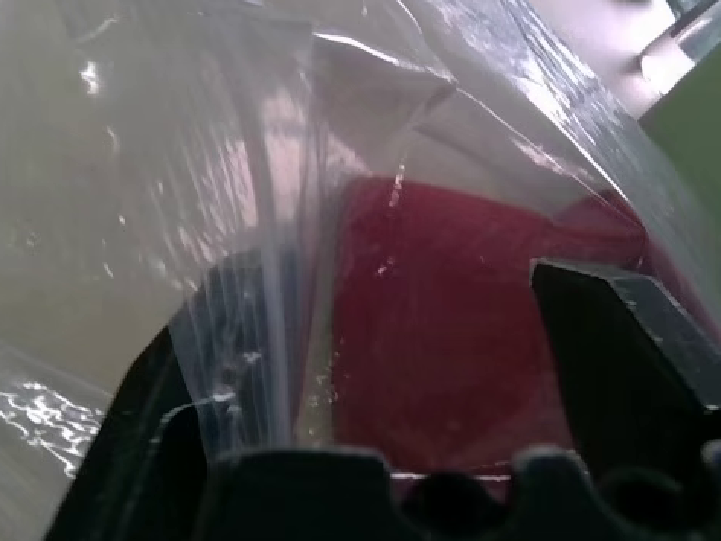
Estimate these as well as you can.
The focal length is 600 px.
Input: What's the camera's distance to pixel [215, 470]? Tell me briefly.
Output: I'd say 6.2 centimeters.
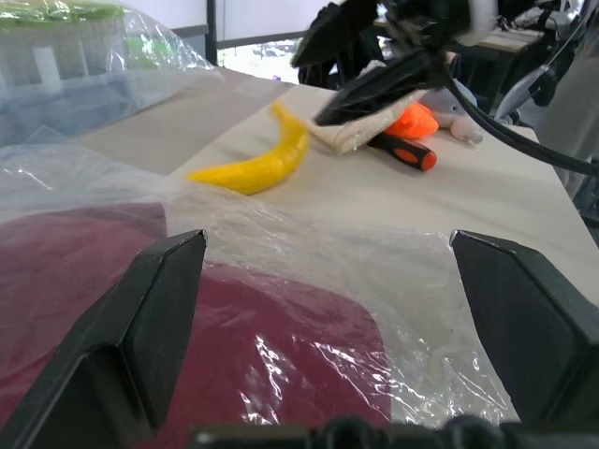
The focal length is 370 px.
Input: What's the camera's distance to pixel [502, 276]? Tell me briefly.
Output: I'd say 7.9 centimeters.
